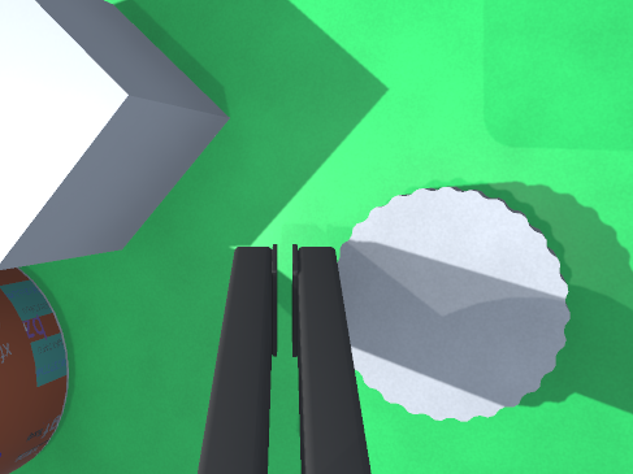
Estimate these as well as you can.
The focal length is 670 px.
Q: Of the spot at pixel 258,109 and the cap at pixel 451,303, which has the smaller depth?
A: The cap at pixel 451,303.
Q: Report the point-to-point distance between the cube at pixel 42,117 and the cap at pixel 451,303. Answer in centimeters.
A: Approximately 10.4 cm.
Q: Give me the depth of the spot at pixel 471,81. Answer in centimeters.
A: Approximately 17.1 cm.
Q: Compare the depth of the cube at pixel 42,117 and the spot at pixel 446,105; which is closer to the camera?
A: The cube at pixel 42,117.
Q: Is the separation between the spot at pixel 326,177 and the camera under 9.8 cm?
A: No.
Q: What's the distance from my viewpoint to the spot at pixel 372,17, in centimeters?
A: Approximately 17.7 cm.
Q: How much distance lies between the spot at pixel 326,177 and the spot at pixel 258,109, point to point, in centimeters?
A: Approximately 2.8 cm.
